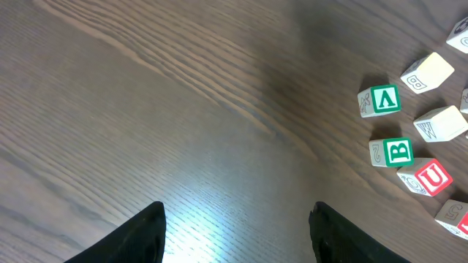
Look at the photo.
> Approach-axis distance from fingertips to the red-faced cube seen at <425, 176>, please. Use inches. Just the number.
5.3
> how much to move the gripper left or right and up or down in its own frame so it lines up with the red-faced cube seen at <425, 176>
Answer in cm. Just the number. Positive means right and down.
+20.3, +8.1
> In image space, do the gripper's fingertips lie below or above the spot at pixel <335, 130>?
below
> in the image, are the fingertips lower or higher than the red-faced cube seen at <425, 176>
lower
